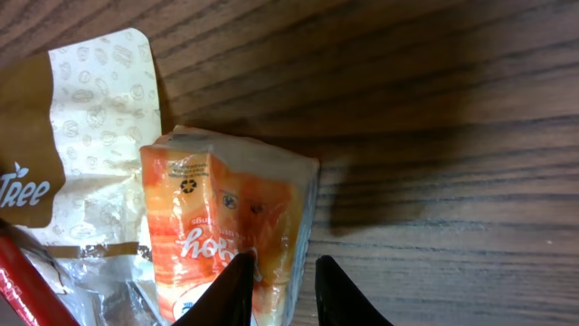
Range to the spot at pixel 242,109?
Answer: Close to 9.6 centimeters.
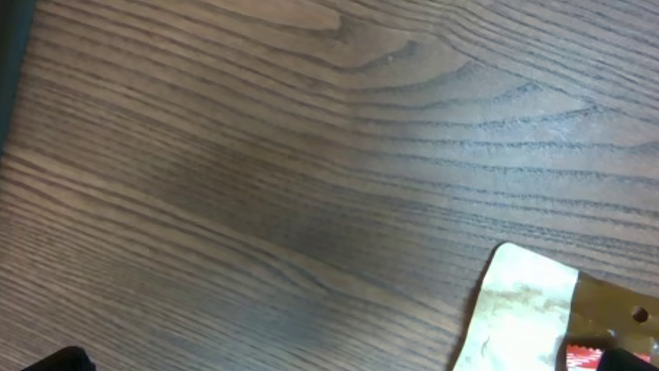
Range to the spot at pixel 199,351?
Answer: Close to 26.2 centimeters.
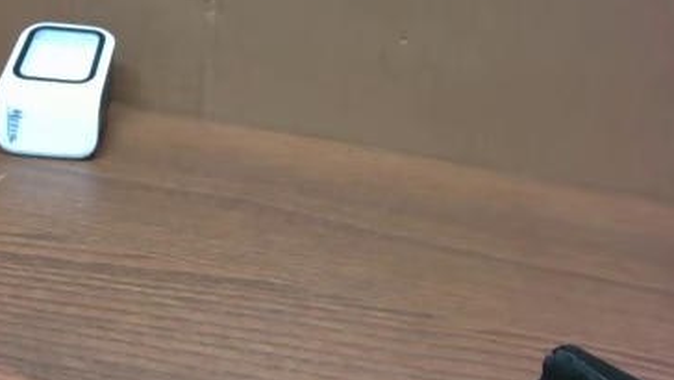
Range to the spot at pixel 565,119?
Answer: Close to 61.9 centimeters.
